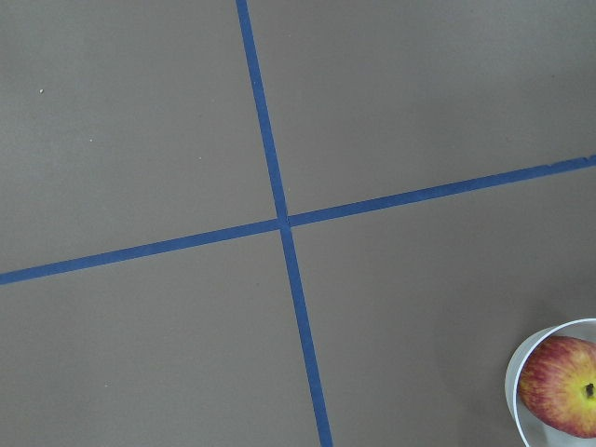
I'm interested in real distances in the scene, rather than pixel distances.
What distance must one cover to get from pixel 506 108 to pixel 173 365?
0.365 meters

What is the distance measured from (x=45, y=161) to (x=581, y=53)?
19.40 inches

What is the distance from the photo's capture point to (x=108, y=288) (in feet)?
1.254

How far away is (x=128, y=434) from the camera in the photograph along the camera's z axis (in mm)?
368

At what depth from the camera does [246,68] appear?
39.5cm

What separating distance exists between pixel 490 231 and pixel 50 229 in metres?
0.388

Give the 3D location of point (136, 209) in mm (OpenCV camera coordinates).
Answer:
(-145, -14, 388)

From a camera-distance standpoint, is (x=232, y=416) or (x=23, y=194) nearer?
(x=232, y=416)

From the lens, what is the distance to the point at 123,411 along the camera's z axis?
370 mm

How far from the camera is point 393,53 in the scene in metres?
0.389

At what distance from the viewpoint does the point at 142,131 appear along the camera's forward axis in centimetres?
39.5

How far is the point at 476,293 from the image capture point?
0.364m

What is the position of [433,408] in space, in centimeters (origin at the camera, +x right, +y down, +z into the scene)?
(11.2, 15.1, 35.6)

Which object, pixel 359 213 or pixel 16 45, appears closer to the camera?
pixel 359 213

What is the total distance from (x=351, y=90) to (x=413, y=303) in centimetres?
19.5

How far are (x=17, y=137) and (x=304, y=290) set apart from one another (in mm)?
302

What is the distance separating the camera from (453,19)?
15.34 inches

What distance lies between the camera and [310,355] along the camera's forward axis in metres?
0.366

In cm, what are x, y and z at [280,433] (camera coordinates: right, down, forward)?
(-1.4, 17.4, 36.0)

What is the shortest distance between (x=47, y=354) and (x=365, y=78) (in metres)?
0.374
